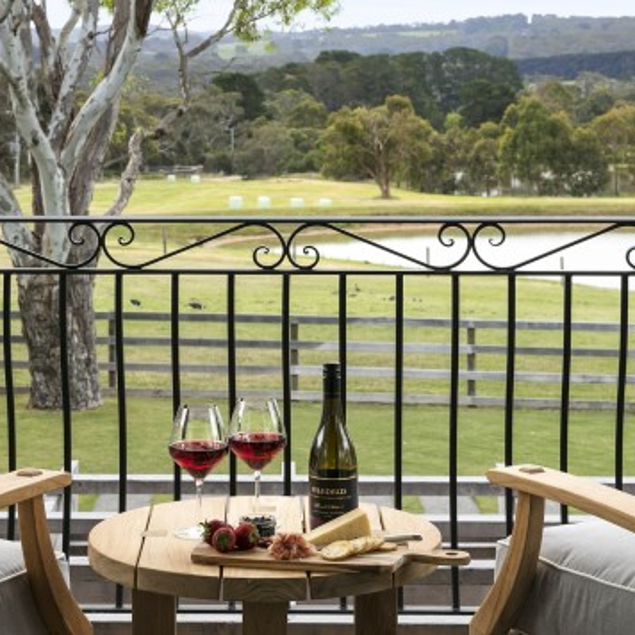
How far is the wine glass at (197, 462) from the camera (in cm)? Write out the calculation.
Edge pixels: (198, 405), (198, 539)
True size ≈ 21.0 cm
Size in pixels = 539 − 405 = 134 px
Focal length ≈ 1310 px
Distance = focal length × true size ÷ size in pixels = 1310 × 21.0 ÷ 134 = 205.3 cm
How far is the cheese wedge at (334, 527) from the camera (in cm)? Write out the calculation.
Edge pixels: (310, 544), (370, 518)
True size ≈ 9.7 cm
Size in pixels = √((370 − 310)² + (544 − 518)²) = 65 px
Distance = focal length × true size ÷ size in pixels = 1310 × 9.7 ÷ 65 = 195.5 cm
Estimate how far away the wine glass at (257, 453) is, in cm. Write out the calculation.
Edge pixels: (256, 399), (256, 514)
True size ≈ 18.3 cm
Size in pixels = 514 − 399 = 115 px
Distance = focal length × true size ÷ size in pixels = 1310 × 18.3 ÷ 115 = 208.5 cm
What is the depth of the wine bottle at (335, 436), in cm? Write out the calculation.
Edge pixels: (332, 362), (332, 521)
True size ≈ 25.2 cm
Size in pixels = 521 − 362 = 159 px
Distance = focal length × true size ÷ size in pixels = 1310 × 25.2 ÷ 159 = 207.6 cm
